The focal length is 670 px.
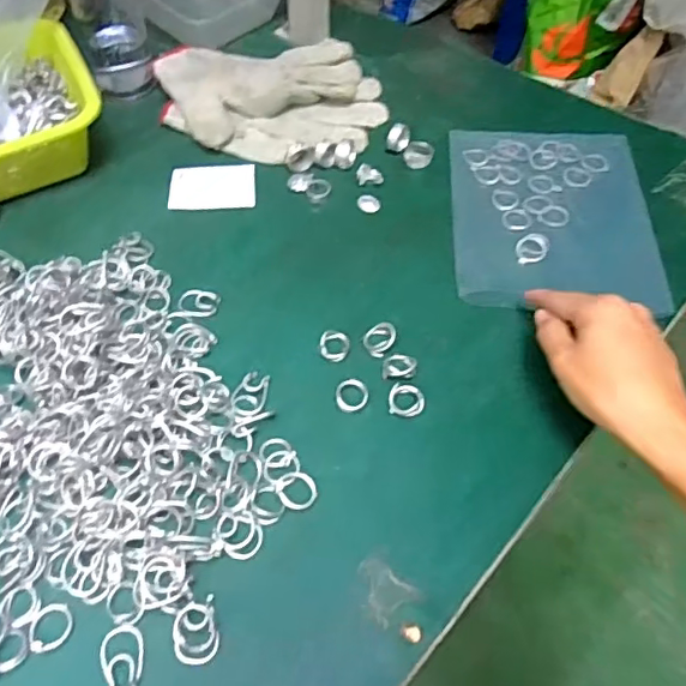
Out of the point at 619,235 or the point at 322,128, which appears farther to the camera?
the point at 322,128

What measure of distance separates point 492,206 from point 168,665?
1.306 ft

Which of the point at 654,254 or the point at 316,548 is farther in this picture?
the point at 654,254

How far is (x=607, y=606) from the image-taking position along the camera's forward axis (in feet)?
3.567

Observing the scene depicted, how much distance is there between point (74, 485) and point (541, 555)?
34.60 inches

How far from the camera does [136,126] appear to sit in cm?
61.7

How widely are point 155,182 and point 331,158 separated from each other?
0.156 m

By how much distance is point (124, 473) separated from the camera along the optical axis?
415 millimetres

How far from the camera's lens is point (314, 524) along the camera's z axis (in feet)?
1.340

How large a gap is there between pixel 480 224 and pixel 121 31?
1.342ft

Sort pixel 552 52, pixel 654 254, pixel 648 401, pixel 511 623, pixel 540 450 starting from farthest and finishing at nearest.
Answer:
pixel 552 52 > pixel 511 623 > pixel 654 254 > pixel 540 450 > pixel 648 401

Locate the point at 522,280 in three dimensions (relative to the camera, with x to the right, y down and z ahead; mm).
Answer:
(129, -48, 506)

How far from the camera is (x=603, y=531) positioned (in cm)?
112.4

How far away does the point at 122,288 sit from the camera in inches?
19.65

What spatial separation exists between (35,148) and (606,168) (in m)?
0.481

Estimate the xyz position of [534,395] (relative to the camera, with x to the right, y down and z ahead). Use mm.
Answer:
(120, 31, 448)

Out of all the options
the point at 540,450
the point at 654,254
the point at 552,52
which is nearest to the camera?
the point at 540,450

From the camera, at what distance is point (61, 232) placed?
0.541 metres

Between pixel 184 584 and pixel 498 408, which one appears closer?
pixel 184 584

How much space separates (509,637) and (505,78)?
78.4 cm

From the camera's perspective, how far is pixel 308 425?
0.442 metres

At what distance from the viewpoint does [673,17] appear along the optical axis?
47.11 inches

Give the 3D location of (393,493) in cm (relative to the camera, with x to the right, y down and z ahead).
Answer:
(2.9, 8.8, 41.9)
